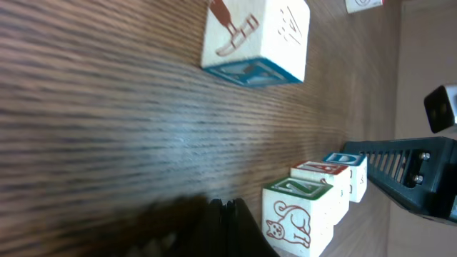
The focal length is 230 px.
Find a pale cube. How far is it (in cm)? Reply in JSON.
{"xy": [255, 33], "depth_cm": 7.2}
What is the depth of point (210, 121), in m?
0.095
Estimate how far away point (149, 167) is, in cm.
7.5
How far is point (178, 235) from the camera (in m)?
0.086
